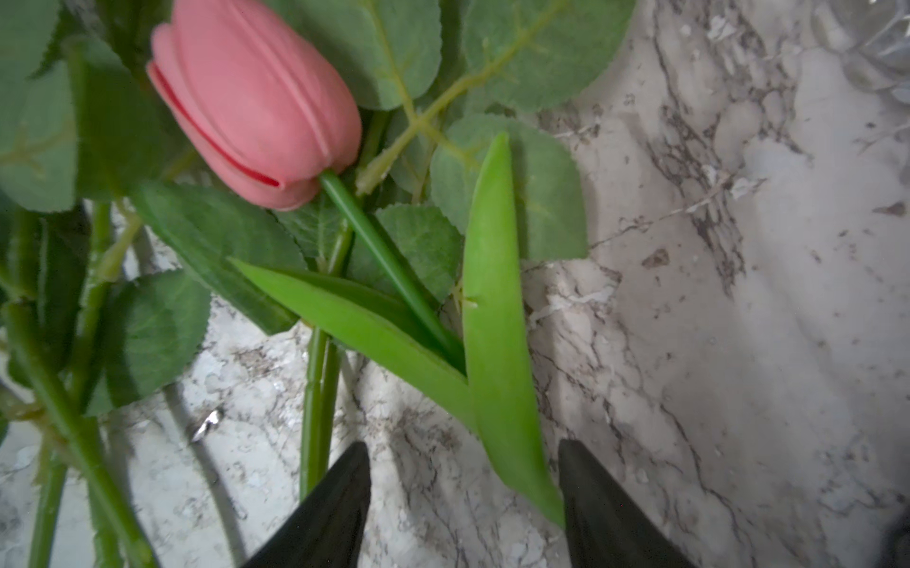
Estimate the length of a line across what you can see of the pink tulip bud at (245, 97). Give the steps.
True size: about 3.4 cm
Opposite edges: (193, 144), (307, 42)
Size in pixels = sqrt((307 - 193)^2 + (144 - 42)^2) = 153 px
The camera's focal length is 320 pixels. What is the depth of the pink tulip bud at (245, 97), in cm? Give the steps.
Depth = focal length * true size / size in pixels = 320 * 3.4 / 153 = 7.1 cm
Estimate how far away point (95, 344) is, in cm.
9.7
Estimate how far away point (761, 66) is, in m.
0.118
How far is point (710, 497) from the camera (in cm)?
12.1
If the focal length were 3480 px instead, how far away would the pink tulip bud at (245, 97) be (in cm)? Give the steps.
Depth = focal length * true size / size in pixels = 3480 * 3.4 / 153 = 77.3 cm
